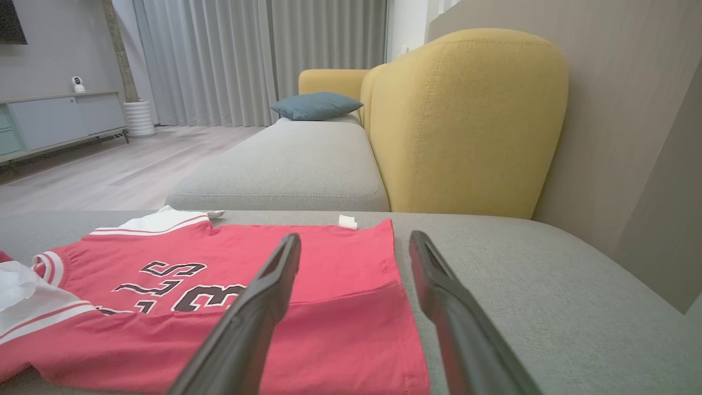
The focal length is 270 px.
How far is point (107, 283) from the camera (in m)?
0.275
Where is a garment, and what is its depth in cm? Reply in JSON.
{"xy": [159, 270], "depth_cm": 29.4}
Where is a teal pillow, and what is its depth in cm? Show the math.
Location: (320, 106)
Edges: (274, 111), (360, 102)
Apparent span = √((360 - 274)² + (111 - 102)²) = 86 px
Actual span ≈ 56.8 cm
Distance = focal length · actual span / apparent span = 270 · 56.8 / 86 = 178.3 cm
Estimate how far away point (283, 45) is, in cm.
326.0
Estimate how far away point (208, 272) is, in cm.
29.1
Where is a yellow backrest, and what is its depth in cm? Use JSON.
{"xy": [469, 95], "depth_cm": 48.2}
